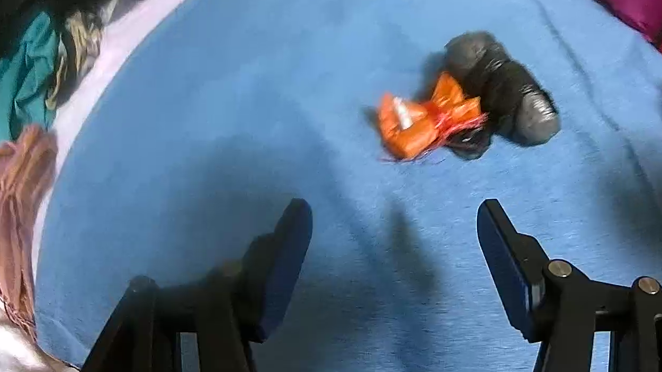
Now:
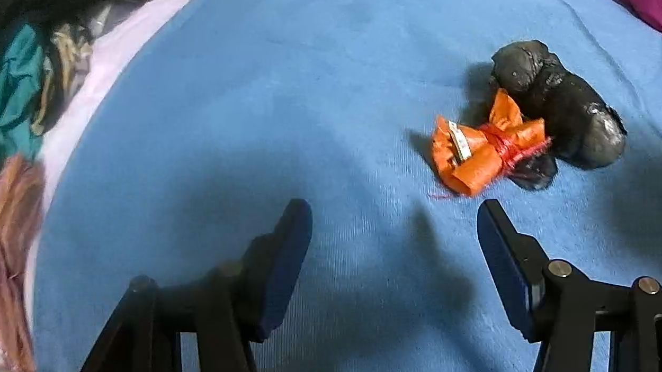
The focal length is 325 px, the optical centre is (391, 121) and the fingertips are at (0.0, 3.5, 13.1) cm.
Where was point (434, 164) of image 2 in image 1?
[381, 135]
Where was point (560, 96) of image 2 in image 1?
[497, 78]
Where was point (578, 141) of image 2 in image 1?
[512, 119]
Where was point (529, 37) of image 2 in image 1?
[478, 29]
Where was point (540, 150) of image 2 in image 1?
[475, 124]
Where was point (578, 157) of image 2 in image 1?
[515, 134]
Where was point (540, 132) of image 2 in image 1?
[475, 108]
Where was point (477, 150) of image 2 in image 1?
[417, 122]
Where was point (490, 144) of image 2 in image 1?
[429, 116]
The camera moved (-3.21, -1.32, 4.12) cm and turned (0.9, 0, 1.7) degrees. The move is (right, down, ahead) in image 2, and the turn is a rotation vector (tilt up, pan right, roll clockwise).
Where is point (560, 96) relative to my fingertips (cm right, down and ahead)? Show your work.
Match in image 1: (497, 78)
Lens distortion: too large to triangulate
Depth by eye: about 19.2 cm
Right of the camera: about 11.0 cm
Down from the camera: about -1.6 cm
From the fingertips = (right, down, depth) - fingertips = (11.0, -1.6, 19.2) - (0.0, 3.5, 13.1) = (11.0, -5.1, 6.1) cm
Would the fingertips close on that exact spot? no
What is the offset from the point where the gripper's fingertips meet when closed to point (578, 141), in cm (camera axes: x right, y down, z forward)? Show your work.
Match in image 1: (512, 119)
Lens distortion: too large to triangulate
Depth by eye: about 18.2 cm
Right of the camera: about 11.9 cm
Down from the camera: about 1.3 cm
From the fingertips = (right, down, depth) - fingertips = (11.9, 1.3, 18.2) - (0.0, 3.5, 13.1) = (11.9, -2.2, 5.1) cm
Would the fingertips close on that exact spot? no
